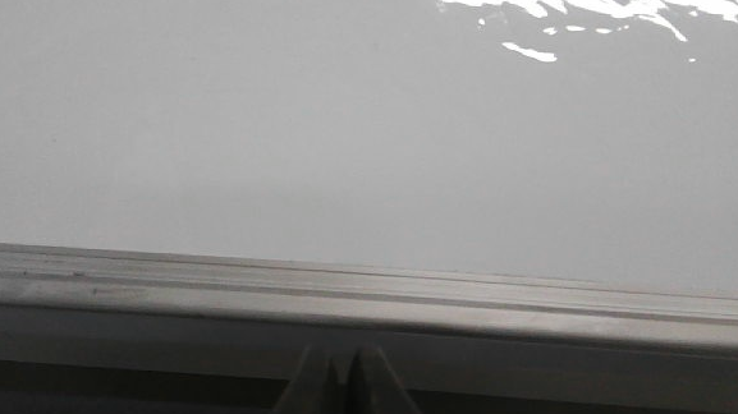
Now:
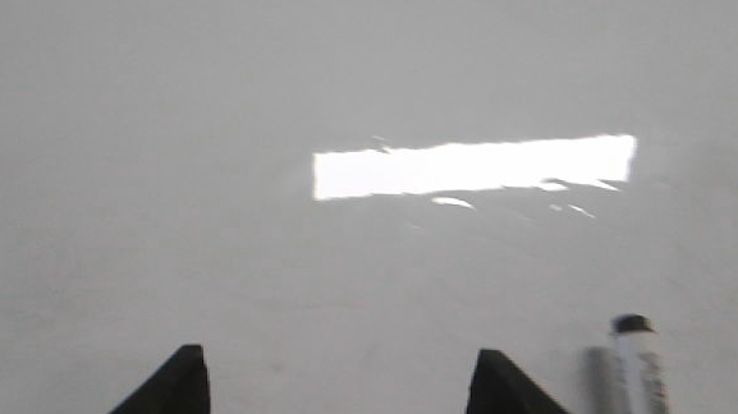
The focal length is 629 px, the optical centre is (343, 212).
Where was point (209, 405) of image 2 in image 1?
on the gripper
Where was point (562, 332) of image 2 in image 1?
out of view
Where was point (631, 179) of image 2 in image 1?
out of view
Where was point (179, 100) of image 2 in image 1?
out of view
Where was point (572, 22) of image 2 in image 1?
out of view
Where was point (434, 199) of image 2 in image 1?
out of view
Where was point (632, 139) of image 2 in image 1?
out of view
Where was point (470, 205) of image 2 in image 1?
out of view
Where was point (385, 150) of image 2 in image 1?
out of view
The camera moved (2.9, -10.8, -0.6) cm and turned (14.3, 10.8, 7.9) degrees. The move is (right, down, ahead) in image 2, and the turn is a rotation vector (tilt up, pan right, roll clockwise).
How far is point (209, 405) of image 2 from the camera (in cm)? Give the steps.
In image 1: it moves with the camera, so can't triangulate
Estimated depth ≈ 10.6 cm
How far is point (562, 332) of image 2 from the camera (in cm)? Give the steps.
In image 1: out of view, so can't triangulate
Estimated depth ≈ 26.9 cm
